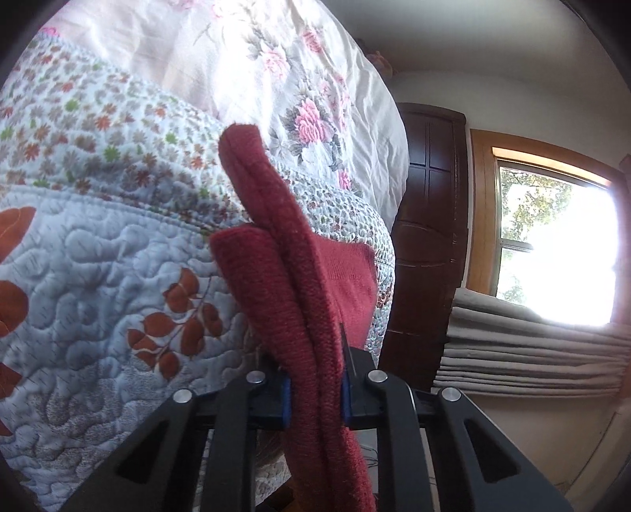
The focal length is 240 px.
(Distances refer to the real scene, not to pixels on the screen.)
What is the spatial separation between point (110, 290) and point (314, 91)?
2.157 ft

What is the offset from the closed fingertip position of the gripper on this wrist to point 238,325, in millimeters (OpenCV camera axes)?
(-65, 14, 64)

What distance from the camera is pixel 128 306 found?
11.9 centimetres

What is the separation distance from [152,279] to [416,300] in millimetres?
1162

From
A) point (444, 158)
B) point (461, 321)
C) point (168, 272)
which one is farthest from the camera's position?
point (444, 158)

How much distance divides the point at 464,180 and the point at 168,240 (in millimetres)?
1390

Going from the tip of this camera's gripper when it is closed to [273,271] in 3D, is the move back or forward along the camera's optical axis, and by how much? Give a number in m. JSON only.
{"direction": "back", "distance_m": 0.044}

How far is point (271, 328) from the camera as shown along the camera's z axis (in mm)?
86

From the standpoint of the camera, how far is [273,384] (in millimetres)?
77

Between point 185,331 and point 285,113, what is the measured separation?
1.696 ft

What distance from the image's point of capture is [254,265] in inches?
3.37

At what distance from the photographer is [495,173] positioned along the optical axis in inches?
41.09

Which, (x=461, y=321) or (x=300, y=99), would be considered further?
(x=461, y=321)

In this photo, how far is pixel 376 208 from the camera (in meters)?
0.886

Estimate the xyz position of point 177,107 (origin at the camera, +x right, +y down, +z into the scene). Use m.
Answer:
(-0.135, -0.157, 0.169)

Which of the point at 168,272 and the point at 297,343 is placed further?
the point at 168,272

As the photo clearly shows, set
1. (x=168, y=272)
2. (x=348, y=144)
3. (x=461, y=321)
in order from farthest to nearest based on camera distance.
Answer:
(x=461, y=321) > (x=348, y=144) > (x=168, y=272)

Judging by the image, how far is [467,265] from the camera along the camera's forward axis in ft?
3.600

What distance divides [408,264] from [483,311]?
449mm

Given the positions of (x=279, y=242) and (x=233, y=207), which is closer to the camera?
(x=279, y=242)

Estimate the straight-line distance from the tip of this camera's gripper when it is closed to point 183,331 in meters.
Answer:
0.095

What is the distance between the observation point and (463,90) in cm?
109.1

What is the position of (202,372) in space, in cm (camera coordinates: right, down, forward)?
(-8.5, 7.9, 15.6)

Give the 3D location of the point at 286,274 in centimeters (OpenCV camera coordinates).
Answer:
(-1.0, 0.3, 8.8)

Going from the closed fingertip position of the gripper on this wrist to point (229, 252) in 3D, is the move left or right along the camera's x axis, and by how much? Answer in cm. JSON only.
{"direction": "left", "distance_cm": 3.1}

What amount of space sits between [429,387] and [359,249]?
1.026 metres

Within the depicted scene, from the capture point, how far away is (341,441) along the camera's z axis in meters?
0.072
